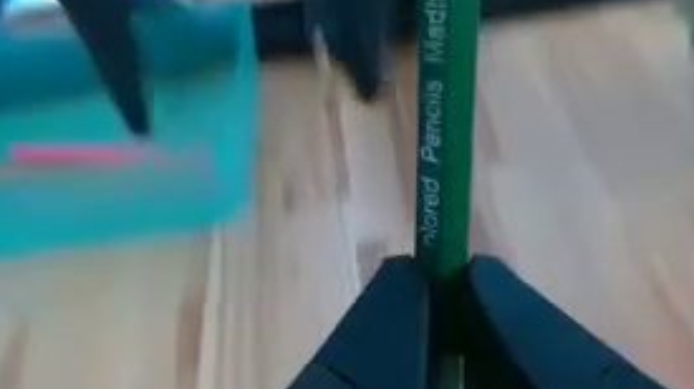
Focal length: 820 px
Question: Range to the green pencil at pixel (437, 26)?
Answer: Roughly 0.093m.

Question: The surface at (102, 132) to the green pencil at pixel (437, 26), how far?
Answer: Roughly 0.543m.

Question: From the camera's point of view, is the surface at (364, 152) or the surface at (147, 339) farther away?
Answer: The surface at (364, 152).

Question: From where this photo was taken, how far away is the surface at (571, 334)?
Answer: Roughly 0.083m.

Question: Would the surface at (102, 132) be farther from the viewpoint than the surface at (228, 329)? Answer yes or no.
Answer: Yes.

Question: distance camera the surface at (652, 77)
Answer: Roughly 0.560m.

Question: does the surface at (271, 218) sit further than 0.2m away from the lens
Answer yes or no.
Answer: Yes.

